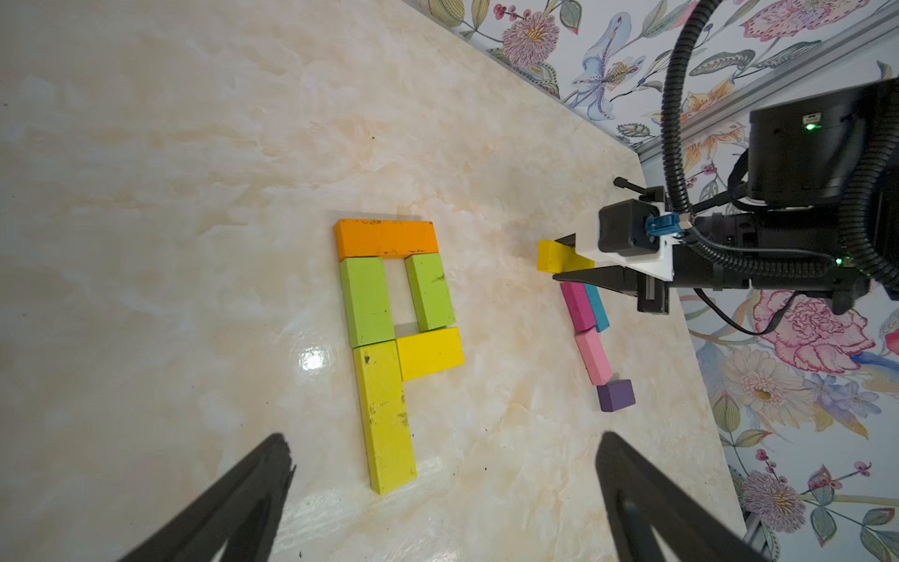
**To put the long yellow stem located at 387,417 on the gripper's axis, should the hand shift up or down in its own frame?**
It's down in the gripper's frame.

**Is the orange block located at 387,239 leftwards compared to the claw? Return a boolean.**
true

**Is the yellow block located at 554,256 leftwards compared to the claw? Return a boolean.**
false

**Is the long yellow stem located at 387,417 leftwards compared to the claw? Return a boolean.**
true

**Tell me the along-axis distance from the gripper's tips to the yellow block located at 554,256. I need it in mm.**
214 mm in the pointing direction.

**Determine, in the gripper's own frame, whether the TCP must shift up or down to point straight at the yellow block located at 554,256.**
Move down.

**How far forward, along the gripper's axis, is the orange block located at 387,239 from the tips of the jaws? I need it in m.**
Looks like 0.173 m.

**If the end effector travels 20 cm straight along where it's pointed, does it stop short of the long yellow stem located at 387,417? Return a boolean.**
false

